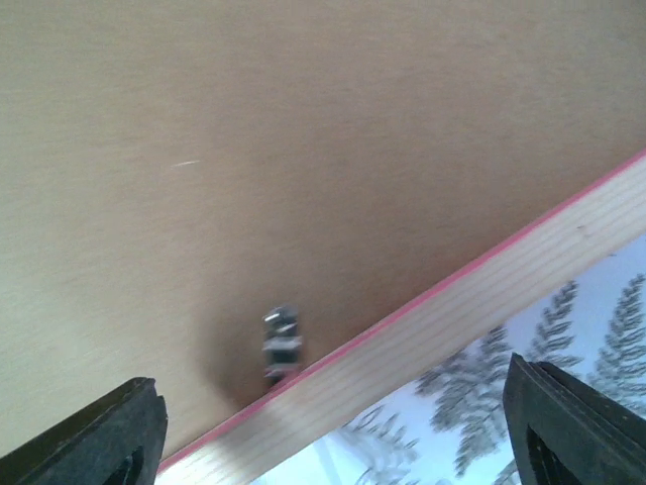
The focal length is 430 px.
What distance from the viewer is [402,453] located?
0.122 meters

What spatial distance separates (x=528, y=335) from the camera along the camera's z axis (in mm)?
118

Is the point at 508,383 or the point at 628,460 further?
the point at 508,383

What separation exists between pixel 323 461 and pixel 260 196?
77mm

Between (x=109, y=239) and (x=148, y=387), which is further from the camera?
(x=109, y=239)

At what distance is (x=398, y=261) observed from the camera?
0.118m

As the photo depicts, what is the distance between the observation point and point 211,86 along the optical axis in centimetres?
11.8

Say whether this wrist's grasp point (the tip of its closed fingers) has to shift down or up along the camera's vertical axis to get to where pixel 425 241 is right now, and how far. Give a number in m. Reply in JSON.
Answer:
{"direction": "up", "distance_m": 0.035}

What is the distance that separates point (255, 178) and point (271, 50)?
3.5 cm

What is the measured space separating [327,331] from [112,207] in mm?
70

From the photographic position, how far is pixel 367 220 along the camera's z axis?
118 mm

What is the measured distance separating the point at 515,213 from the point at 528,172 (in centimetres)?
1.1

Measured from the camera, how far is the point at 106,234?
0.403 feet

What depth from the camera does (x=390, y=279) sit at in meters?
0.119

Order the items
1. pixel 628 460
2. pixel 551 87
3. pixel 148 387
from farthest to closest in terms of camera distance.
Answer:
pixel 551 87 → pixel 148 387 → pixel 628 460

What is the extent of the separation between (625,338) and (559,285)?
2.6 cm

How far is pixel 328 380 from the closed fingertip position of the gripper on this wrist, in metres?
0.020

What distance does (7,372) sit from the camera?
12.7cm

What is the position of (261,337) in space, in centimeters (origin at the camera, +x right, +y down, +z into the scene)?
(-1.7, 2.7, 12.2)

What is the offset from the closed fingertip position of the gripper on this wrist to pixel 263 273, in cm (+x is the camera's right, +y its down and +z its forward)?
(-1.9, -2.6, 2.6)

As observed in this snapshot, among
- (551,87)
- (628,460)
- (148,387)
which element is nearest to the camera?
(628,460)

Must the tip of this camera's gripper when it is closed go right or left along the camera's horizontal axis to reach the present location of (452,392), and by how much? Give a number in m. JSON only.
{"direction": "right", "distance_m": 0.034}

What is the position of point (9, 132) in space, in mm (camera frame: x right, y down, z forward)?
(-89, -31, 123)

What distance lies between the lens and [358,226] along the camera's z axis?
11.8 cm

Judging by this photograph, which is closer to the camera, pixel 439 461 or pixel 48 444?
pixel 48 444

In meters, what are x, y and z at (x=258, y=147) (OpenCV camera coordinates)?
(-0.018, -0.026, 0.119)

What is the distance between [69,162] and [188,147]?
35 mm
